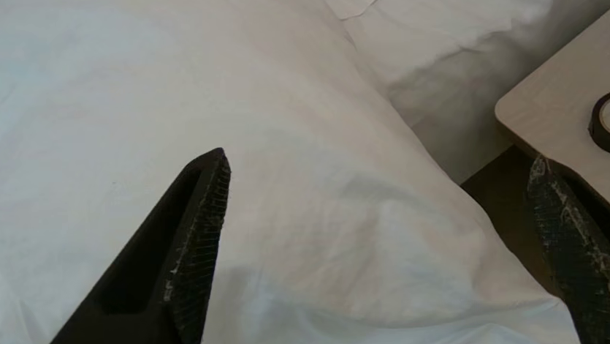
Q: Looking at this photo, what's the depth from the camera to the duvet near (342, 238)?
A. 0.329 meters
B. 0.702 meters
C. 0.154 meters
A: A
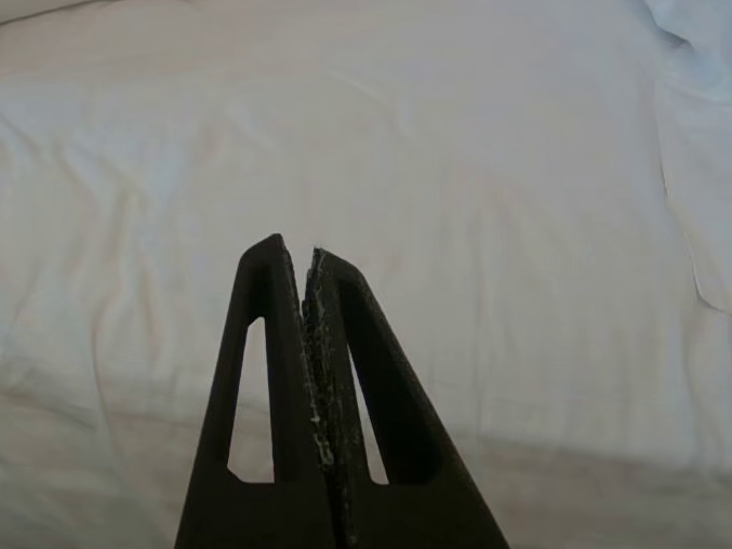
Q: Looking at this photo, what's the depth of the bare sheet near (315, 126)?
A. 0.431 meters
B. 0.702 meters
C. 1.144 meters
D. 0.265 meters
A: A
